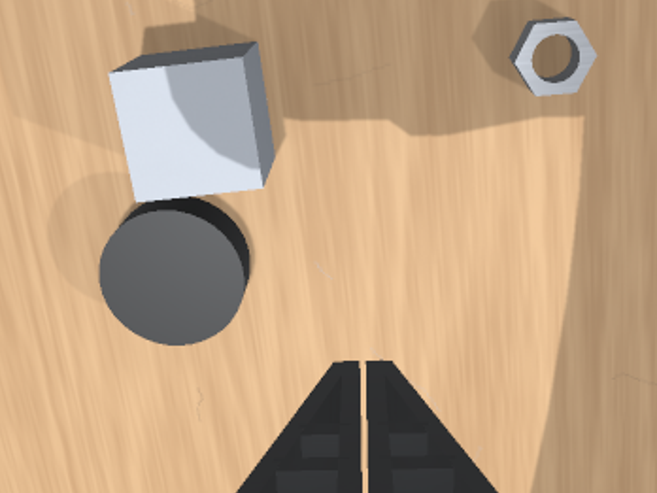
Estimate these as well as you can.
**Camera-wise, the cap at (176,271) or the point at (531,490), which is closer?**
That's the cap at (176,271).

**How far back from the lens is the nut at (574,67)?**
Around 24 centimeters.

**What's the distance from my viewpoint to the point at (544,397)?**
Its depth is about 28 centimeters.

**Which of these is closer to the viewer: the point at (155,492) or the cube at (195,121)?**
The cube at (195,121), by the look of it.

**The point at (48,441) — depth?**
29 centimeters or so.

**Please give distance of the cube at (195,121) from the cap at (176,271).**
It comes to 5 centimeters.

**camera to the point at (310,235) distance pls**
Close to 27 centimeters.

